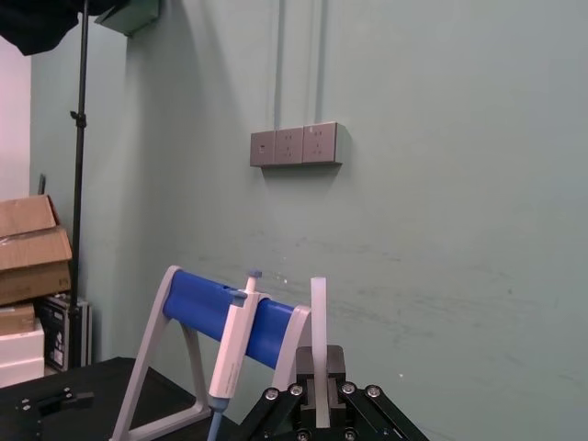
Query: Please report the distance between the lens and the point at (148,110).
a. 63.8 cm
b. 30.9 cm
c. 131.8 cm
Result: c
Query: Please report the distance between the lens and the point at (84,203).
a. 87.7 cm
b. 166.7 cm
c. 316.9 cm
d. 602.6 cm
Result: b
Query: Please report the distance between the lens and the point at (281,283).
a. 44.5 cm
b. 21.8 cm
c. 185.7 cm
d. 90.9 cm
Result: d
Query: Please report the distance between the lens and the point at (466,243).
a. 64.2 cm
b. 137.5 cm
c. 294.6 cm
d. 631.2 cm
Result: a
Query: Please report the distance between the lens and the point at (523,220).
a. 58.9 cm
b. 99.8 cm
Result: a
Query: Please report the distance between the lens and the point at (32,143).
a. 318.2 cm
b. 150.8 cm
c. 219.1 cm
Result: c
